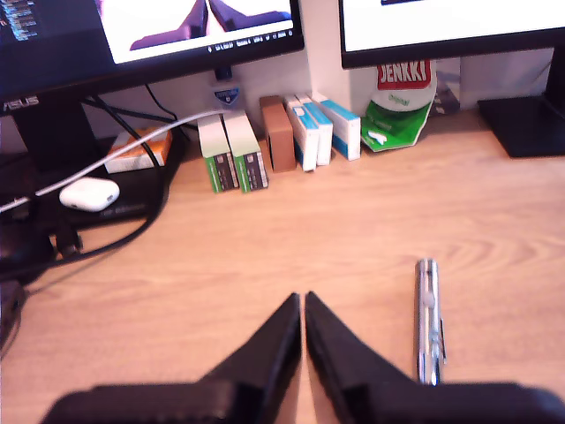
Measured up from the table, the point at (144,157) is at 3.4 centimeters.
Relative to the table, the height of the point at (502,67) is 5.1 centimeters.
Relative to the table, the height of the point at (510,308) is 0.0 centimeters.
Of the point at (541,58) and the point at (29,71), the point at (29,71) is higher.
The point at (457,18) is 14.3 centimeters above the table.
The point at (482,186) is 0.0 centimeters above the table.
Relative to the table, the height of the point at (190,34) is 16.2 centimeters.
